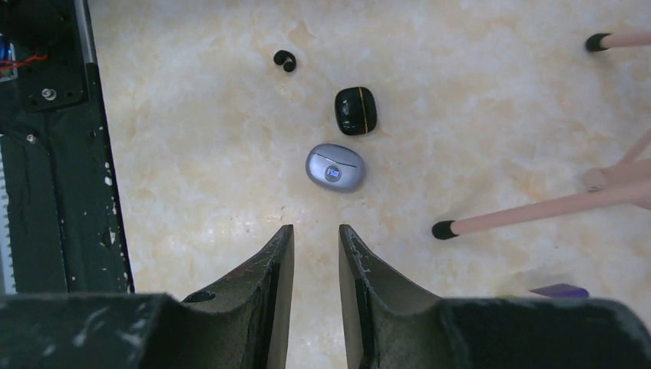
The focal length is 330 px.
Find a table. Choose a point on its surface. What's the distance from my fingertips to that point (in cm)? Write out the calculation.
Where the fingertips would meet: at (316, 232), depth ≈ 14.9 cm
Table: at (316, 231), depth ≈ 36.4 cm
Forward = object depth - fingertip depth = 36.4 - 14.9 = 21.5 cm
Right of the fingertips ≈ -0.6 cm
Down from the fingertips ≈ 2.8 cm
Straight-line distance = √(forward² + right² + down²) = √(21.5² + (-0.6)² + 2.8²) = 21.7 cm
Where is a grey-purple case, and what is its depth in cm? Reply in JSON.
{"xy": [335, 167], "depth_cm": 34.5}
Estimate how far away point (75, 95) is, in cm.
37.6
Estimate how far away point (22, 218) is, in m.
0.361
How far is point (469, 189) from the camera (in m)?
0.369
